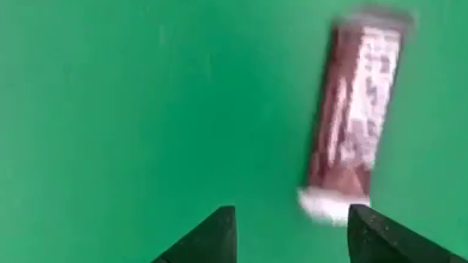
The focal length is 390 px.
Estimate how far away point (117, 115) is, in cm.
16.7
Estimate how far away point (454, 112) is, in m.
0.167
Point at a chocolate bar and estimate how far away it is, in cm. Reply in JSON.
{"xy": [370, 31], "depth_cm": 15.4}
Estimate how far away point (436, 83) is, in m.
0.164
